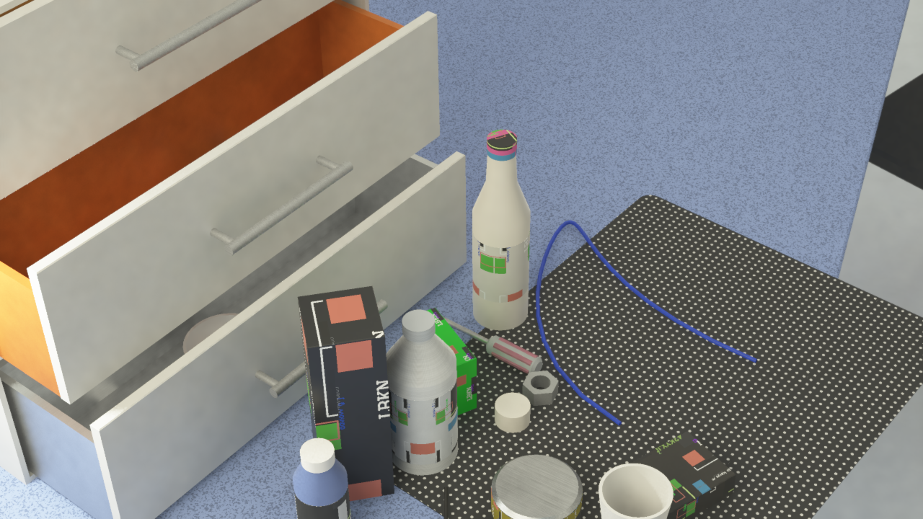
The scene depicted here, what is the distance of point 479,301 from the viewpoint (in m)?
1.557

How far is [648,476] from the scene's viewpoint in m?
1.315

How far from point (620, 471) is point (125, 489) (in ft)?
1.462

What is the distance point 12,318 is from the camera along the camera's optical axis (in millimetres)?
1248

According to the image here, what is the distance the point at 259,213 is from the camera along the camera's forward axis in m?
1.366

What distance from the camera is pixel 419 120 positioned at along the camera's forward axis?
4.985 feet

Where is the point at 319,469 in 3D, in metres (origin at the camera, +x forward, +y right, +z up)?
(1.282, -0.124, -0.184)

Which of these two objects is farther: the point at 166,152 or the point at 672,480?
the point at 166,152

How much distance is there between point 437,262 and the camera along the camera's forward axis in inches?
62.89

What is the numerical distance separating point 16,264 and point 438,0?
921mm

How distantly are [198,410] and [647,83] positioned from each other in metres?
0.851

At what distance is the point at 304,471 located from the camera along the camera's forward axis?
1291mm

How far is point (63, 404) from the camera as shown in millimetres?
1441

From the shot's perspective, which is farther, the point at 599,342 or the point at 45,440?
the point at 599,342

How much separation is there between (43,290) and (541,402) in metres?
0.530

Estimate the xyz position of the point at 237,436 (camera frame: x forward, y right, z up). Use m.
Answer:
(1.422, -0.218, -0.172)

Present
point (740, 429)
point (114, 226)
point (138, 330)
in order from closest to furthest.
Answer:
point (114, 226) → point (138, 330) → point (740, 429)

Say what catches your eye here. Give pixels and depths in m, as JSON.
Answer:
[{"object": "screwdriver", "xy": [505, 350], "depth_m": 1.517}, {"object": "bottle", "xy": [321, 483], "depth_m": 1.289}]
